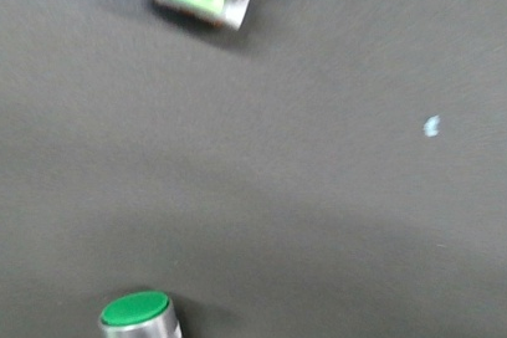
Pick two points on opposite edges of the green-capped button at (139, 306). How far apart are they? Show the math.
True size ~ 2.5 cm
Endpoints: (101, 320), (168, 297)
Size in the image = sqrt((168 - 101)**2 + (320 - 297)**2) = 71 px
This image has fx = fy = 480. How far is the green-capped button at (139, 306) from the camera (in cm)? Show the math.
Distance from the camera = focal length * true size / size in the image = 480 * 2.5 / 71 = 16.9 cm
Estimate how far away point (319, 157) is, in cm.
17.2
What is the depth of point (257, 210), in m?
0.178
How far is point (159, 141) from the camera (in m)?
0.172
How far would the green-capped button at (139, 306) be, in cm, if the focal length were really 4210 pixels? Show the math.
Distance from the camera = focal length * true size / size in the image = 4210 * 2.5 / 71 = 148.2 cm
